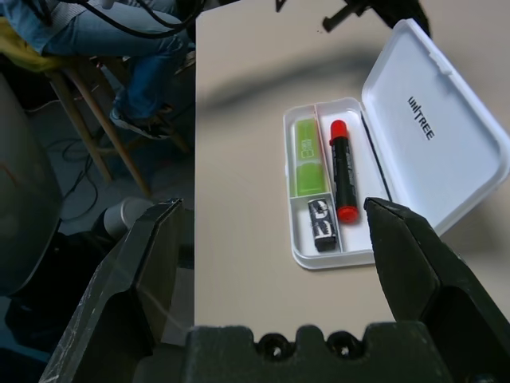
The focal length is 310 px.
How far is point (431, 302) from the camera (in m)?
0.078
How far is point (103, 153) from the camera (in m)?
1.525
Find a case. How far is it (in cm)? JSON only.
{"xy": [431, 149], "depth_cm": 23.1}
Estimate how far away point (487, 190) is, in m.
0.172
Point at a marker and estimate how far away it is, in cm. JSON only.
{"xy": [346, 197], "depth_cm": 26.4}
